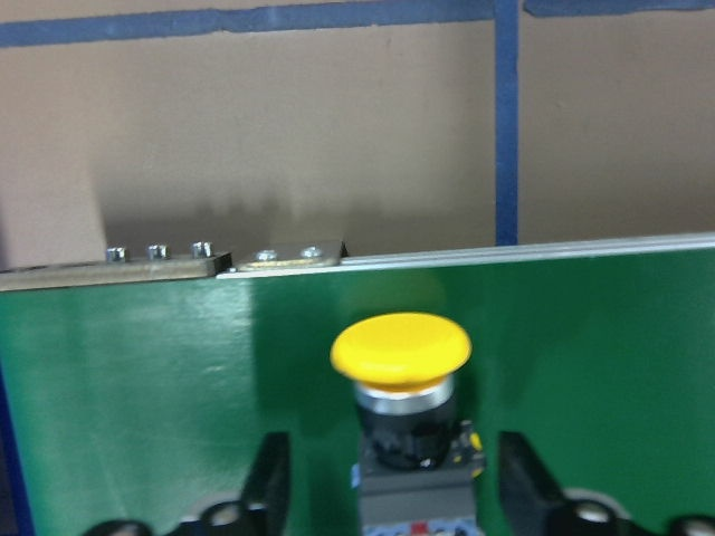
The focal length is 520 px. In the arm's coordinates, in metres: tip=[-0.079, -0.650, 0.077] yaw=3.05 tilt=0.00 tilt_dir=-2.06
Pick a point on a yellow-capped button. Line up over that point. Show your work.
Yellow-capped button: pixel (398, 351)
Spot straight below the gripper: (400, 455)
Offset right in the picture: about -0.001 m
Offset up in the picture: about 0.035 m
Picture right, in the arm's axes = (cos(yaw), sin(yaw)) = (cos(3.05), sin(3.05)) = (-0.996, 0.091)
Picture up, in the arm's axes = (-sin(yaw), cos(yaw)) = (-0.091, -0.996)
Move = offset right * picture right + offset up * picture up = -0.001 * (-0.996, 0.091) + 0.035 * (-0.091, -0.996) = (-0.002, -0.035) m
New position = tip + move = (-0.079, -0.650) + (-0.002, -0.035) = (-0.081, -0.685) m
Length of the move = sqrt((-0.002)^2 + (-0.035)^2) = 0.035 m
Lined up before moving (within 0.02 m)? 0.035 >= 0.02, so no
